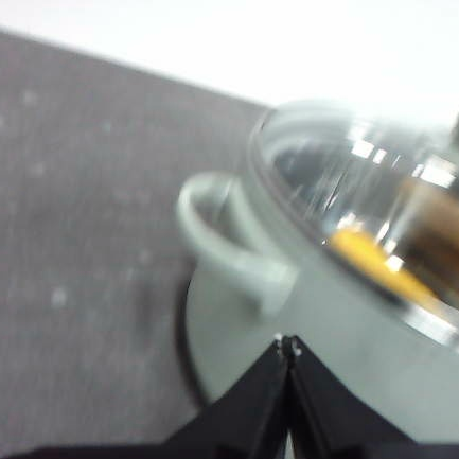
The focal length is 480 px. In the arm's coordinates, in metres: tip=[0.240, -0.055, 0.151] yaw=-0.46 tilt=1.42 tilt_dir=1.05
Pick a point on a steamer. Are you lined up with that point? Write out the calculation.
Steamer: at (366, 329)
Going straight down, the gripper lands: below the picture
Error right in the picture: about 0.039 m
Error up in the picture: about 0.046 m
Picture right, in the arm's axes = (cos(yaw), sin(yaw)) = (cos(-0.46), sin(-0.46)) = (0.896, -0.444)
Picture up, in the arm's axes = (-sin(yaw), cos(yaw)) = (0.444, 0.896)
Move = error right * picture right + error up * picture up = 0.039 * (0.896, -0.444) + 0.046 * (0.444, 0.896) = (0.055, 0.024) m
Goal = tip + move = (0.240, -0.055) + (0.055, 0.024) = (0.295, -0.031) m
Length of the move = sqrt(0.055^2 + 0.024^2) = 0.060 m
Lined up (within 0.02 m)? 0.060 >= 0.02, so no
